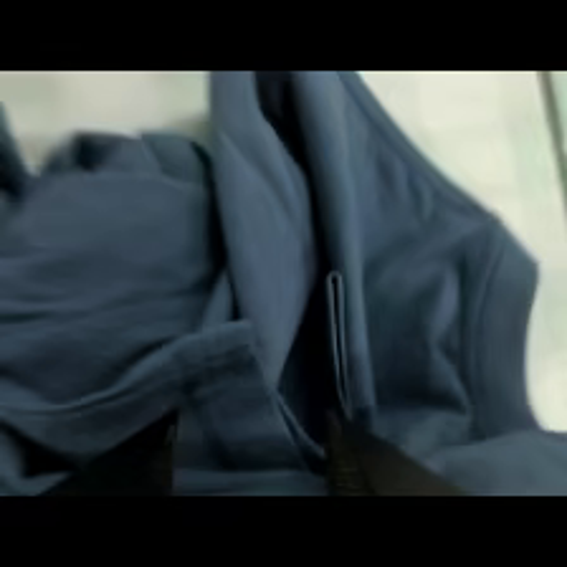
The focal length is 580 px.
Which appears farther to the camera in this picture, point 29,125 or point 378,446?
point 29,125

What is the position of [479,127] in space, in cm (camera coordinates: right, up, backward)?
(11.3, 9.0, -28.1)

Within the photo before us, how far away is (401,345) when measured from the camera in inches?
10.29

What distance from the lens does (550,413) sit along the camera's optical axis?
29.2 centimetres

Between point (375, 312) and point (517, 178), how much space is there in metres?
0.10

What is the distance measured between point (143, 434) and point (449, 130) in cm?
20.8

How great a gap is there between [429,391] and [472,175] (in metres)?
0.11

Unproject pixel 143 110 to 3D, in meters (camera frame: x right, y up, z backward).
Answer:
(-0.045, 0.090, -0.253)

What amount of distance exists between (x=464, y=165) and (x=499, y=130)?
25mm

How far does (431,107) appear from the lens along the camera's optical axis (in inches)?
10.91

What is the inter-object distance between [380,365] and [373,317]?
0.02 meters

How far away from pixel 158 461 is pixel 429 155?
19.8 centimetres

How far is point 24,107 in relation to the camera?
0.25m

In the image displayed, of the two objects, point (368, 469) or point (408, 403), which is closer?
point (368, 469)

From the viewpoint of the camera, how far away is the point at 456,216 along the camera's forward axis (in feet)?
0.90

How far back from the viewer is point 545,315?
0.29m

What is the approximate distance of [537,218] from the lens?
28.8 centimetres

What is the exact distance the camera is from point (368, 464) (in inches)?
5.94

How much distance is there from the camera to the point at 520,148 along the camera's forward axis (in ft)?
0.93

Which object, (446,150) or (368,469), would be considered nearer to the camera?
(368,469)

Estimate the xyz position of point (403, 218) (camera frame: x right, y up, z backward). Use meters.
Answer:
(0.074, 0.045, -0.273)
